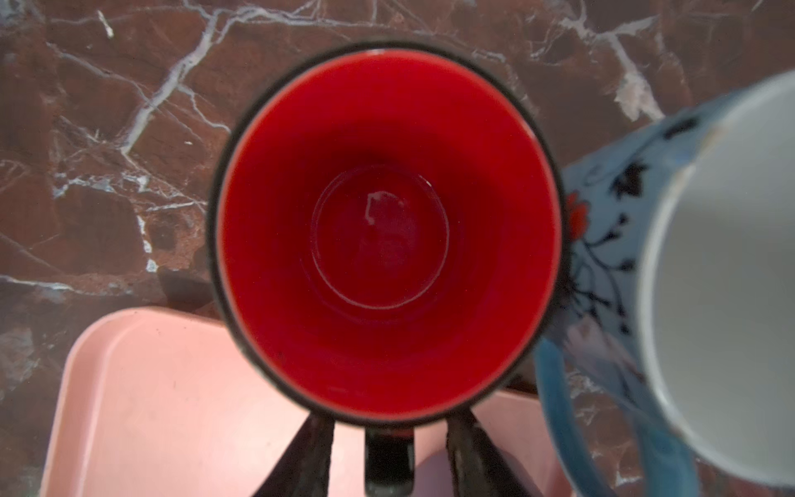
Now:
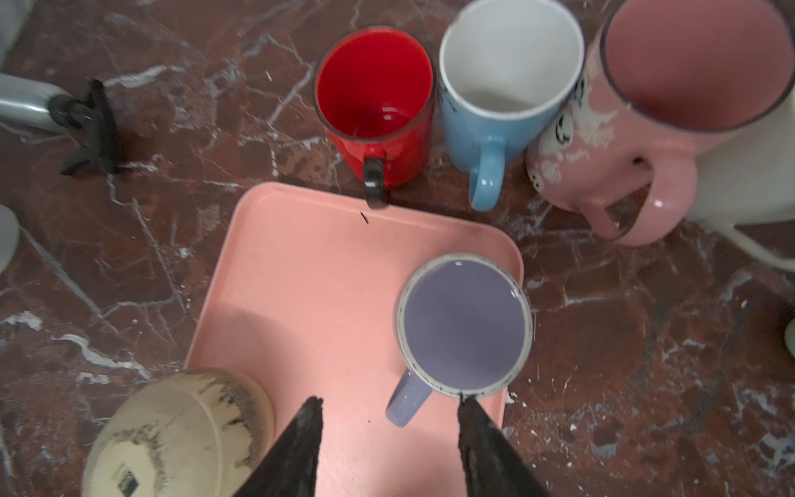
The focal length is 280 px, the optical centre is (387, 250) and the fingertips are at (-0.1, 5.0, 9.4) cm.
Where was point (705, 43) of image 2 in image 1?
out of view
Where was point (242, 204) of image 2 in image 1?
[81, 346]
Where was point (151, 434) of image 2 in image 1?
out of view
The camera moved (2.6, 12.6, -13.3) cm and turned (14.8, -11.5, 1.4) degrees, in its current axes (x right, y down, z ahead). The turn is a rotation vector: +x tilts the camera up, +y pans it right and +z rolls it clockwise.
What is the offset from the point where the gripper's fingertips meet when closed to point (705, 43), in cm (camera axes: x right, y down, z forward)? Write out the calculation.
Same point in image 1: out of view, so can't triangulate
Estimated depth ≈ 15.3 cm
Right of the camera ≈ 17.4 cm
Down from the camera ≈ -10.6 cm
Offset = (right, down, depth) - fingertips = (17.4, -10.6, 15.3) - (-0.1, 5.0, 9.4) = (17.5, -15.6, 5.9) cm
Is that point where the fingertips would close? no
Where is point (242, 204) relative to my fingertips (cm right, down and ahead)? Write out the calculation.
Same point in image 1: (81, 346)
Lens distortion: small
With the camera's turn undone = (81, 346) rotated by (-14.8, 11.5, -1.4) degrees = (159, 417)
Disparity in y = 417 - 204 = 213 px
Pixels from centre = 417 - 250 = 167 px
Depth = (focal length · move down - pixels from centre · move ahead) / disparity = (280 · 12.6 - 167 · (-13.3)) / 213 = (3528 - (-2221.1)) / 213 = 5749.1 / 213 = 27.0 cm
Right of the camera ≈ -14.0 cm
Down from the camera ≈ -4.2 cm
Offset = (right, down, depth) - fingertips = (-14.0, -4.2, 27.0) - (-0.1, 5.0, 9.4) = (-13.9, -9.2, 17.6) cm
Is that point where the fingertips would close? no
